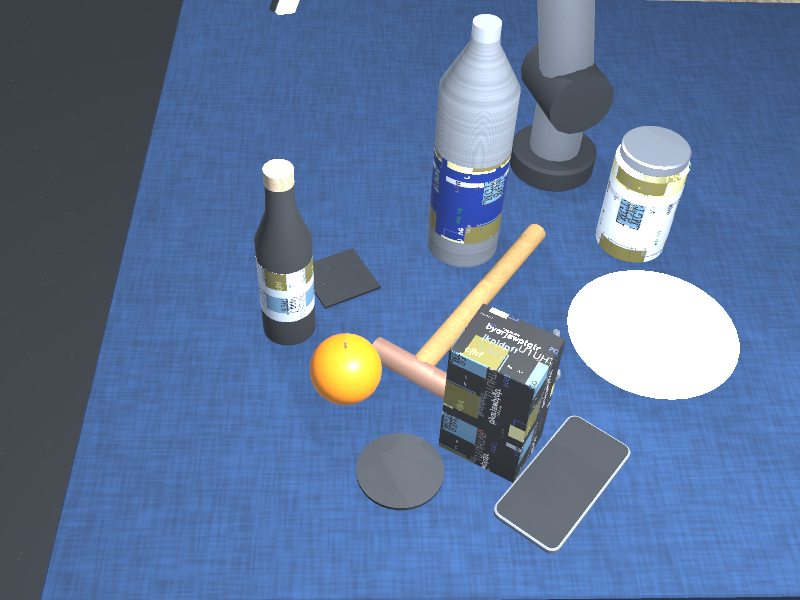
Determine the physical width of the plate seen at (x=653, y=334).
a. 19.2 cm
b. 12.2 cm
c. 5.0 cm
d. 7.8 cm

a.

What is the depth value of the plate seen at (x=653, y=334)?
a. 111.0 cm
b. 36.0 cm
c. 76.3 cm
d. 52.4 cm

a.

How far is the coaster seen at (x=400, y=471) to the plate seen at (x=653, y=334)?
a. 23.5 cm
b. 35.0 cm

b.

